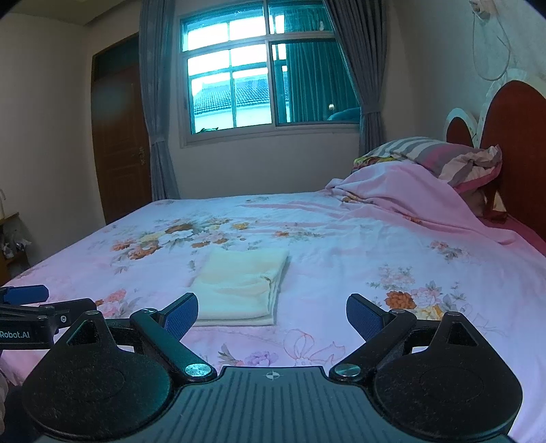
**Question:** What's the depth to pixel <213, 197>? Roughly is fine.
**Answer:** roughly 2.2 m

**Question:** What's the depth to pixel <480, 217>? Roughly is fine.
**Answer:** roughly 0.8 m

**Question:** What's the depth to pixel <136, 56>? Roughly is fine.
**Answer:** roughly 1.9 m

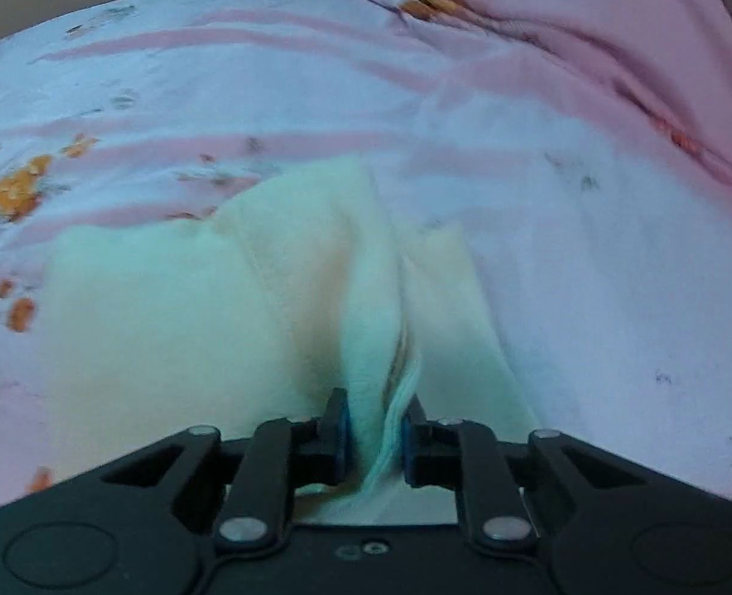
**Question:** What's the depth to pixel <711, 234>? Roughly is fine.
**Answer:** roughly 0.3 m

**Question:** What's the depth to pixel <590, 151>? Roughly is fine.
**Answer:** roughly 0.3 m

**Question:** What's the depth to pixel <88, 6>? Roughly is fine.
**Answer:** roughly 1.0 m

